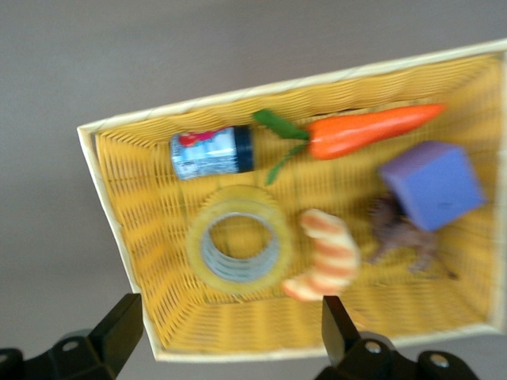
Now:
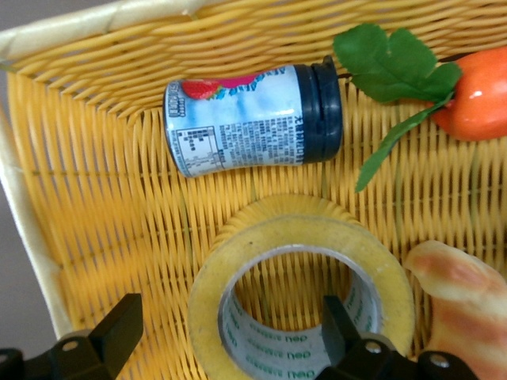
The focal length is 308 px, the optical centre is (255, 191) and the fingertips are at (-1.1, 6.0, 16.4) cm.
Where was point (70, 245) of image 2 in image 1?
[125, 215]
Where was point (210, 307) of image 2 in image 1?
[196, 242]
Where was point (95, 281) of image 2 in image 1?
[136, 233]
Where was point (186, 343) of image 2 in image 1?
[185, 268]
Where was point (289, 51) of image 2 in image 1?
[232, 118]
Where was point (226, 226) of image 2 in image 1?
[204, 203]
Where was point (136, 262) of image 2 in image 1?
[155, 223]
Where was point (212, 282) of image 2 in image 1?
[197, 230]
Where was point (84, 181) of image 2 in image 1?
[129, 182]
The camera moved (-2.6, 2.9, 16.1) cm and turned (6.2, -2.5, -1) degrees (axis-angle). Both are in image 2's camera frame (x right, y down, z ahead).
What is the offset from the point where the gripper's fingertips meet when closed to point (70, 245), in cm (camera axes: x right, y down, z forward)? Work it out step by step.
In image 1: (125, 215)
Lens distortion: small
With the camera's turn undone = (125, 215) rotated by (-6.2, 2.5, 1) degrees = (138, 246)
Disparity in x = 138 - 70 = 68 px
Pixels from centre = 138 - 255 = -117 px
Depth = (focal length * move right - pixels from centre * move ahead) / disparity = (308 * (-2.6) - (-117) * 16.1) / 68 = (-800.8 - (-1883.7)) / 68 = 1082.9 / 68 = 15.9 cm
Right of the camera: about -9.7 cm
Down from the camera: about 2.9 cm
Offset = (right, down, depth) - fingertips = (-9.7, 2.9, 15.9) - (-1.1, 6.0, 16.4) = (-8.6, -3.1, -0.5) cm
Between the fingers? no
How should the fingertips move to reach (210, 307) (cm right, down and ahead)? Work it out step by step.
In image 1: (196, 242)
Lens distortion: small
With the camera's turn undone = (196, 242) rotated by (-6.2, 2.5, 1) degrees = (207, 276)
Disparity in y = 276 - 307 = -31 px
Pixels from centre = 276 - 191 = 85 px
Depth = (focal length * move down - pixels from centre * move ahead) / disparity = (308 * 2.9 - 85 * 16.1) / (-31) = (893.2 - 1368.5) / (-31) = -475.3 / (-31) = 15.3 cm
Right of the camera = (x - centre x) * depth / focal length = (210 - 255) * 15.3 / 308 = -2.2 cm
Down from the camera = (y - centre y) * depth / focal length = (307 - 191) * 15.3 / 308 = 5.8 cm
Offset = (right, down, depth) - fingertips = (-2.2, 5.8, 15.3) - (-1.1, 6.0, 16.4) = (-1.1, -0.2, -1.1) cm
Between the fingers? yes
